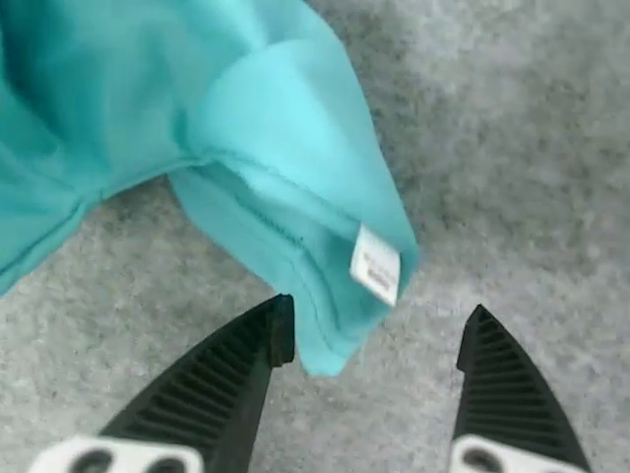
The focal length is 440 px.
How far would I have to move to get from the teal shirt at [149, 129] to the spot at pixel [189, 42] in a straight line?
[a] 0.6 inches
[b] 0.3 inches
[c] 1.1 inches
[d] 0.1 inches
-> c
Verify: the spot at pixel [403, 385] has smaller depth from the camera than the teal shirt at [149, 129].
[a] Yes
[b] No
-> b
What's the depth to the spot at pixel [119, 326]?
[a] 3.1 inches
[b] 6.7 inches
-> b
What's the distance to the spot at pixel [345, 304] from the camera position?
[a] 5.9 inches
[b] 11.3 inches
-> a
